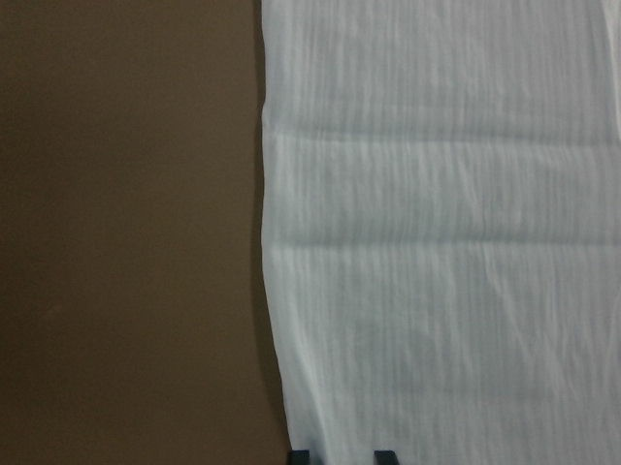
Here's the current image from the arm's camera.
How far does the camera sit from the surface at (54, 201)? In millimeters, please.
It's 162 millimeters away.
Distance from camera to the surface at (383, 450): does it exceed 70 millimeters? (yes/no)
yes
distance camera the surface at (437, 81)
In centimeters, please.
Looks like 18 centimeters.
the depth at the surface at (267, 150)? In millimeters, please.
173 millimeters, roughly.
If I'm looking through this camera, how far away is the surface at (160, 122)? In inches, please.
About 7 inches.
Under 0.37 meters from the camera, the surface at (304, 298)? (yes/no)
yes
